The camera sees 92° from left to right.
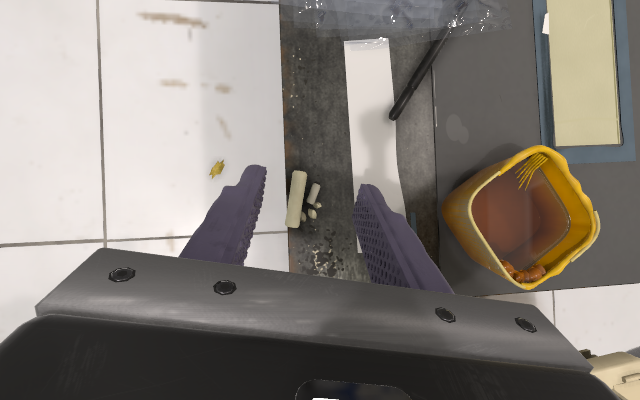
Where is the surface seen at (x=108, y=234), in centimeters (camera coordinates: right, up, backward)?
(-25.8, -4.2, -37.8)

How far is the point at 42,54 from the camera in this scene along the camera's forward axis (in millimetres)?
372

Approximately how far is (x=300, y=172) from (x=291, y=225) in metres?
0.044

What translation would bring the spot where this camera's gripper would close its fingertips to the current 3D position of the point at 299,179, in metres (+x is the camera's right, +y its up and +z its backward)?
(-0.011, 0.013, -0.070)

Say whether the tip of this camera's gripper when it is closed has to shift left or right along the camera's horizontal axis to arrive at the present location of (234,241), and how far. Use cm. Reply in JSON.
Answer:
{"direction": "left", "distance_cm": 2.3}

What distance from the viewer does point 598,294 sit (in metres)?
0.459

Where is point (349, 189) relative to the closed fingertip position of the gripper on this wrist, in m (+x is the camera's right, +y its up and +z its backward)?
(0.031, 0.005, -0.087)

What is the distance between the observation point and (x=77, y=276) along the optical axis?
0.200 feet

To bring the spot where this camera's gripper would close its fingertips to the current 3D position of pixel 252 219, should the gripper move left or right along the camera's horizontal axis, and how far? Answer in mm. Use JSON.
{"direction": "left", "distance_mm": 23}

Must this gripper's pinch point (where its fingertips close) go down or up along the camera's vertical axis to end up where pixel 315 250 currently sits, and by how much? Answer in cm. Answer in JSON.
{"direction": "down", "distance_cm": 4.8}

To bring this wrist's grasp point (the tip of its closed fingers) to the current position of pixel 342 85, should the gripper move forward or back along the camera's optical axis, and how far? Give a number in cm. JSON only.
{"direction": "forward", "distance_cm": 8.8}

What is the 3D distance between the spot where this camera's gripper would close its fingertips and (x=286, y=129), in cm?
10.2

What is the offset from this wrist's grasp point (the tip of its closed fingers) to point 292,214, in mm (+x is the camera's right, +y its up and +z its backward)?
(-17, -16, -69)

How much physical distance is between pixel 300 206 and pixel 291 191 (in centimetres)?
1.4

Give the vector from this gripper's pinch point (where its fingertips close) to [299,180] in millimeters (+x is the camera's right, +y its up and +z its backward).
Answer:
(-11, 12, -70)

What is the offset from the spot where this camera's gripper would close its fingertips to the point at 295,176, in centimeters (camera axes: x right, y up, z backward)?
(-1.5, 1.5, -7.0)

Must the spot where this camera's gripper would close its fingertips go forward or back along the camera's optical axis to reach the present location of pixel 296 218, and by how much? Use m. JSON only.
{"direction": "forward", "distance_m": 0.070}

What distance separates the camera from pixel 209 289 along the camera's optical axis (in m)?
0.065

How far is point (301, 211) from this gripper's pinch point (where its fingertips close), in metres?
0.084
